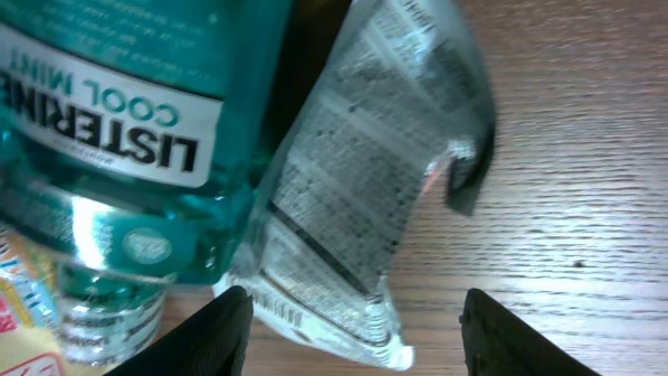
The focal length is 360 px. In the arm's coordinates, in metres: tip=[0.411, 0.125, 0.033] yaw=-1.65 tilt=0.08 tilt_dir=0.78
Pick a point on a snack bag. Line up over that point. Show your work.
Snack bag: at (393, 125)
Where the gripper would land: (355, 290)
Error right in the picture ≈ 0.009 m
Error up in the picture ≈ 0.045 m
Picture right, in the arm's axes = (cos(yaw), sin(yaw)) = (cos(-1.65), sin(-1.65)) = (-0.079, -0.997)
Picture up, in the arm's axes = (-sin(yaw), cos(yaw)) = (0.997, -0.079)
Move = error right × picture right + error up × picture up = 0.009 × (-0.079, -0.997) + 0.045 × (0.997, -0.079) = (0.044, -0.013) m
Target = tip + move = (0.411, 0.125) + (0.044, -0.013) = (0.455, 0.112) m
Distance to move = √(0.044² + (-0.013)²) = 0.046 m
Lined up before moving (within 0.02 m)? 0.046 ≥ 0.02, so no
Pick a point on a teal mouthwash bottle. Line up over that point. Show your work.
Teal mouthwash bottle: at (140, 50)
Where the gripper would land: (355, 290)
Error right in the picture ≈ -0.046 m
Error up in the picture ≈ 0.064 m
Picture right, in the arm's axes = (cos(yaw), sin(yaw)) = (cos(-1.65), sin(-1.65)) = (-0.079, -0.997)
Picture up, in the arm's axes = (-sin(yaw), cos(yaw)) = (0.997, -0.079)
Move = error right × picture right + error up × picture up = -0.046 × (-0.079, -0.997) + 0.064 × (0.997, -0.079) = (0.067, 0.041) m
Target = tip + move = (0.411, 0.125) + (0.067, 0.041) = (0.478, 0.166) m
Distance to move = √(0.067² + 0.041²) = 0.079 m
Lined up before moving (within 0.02 m)? 0.079 ≥ 0.02, so no
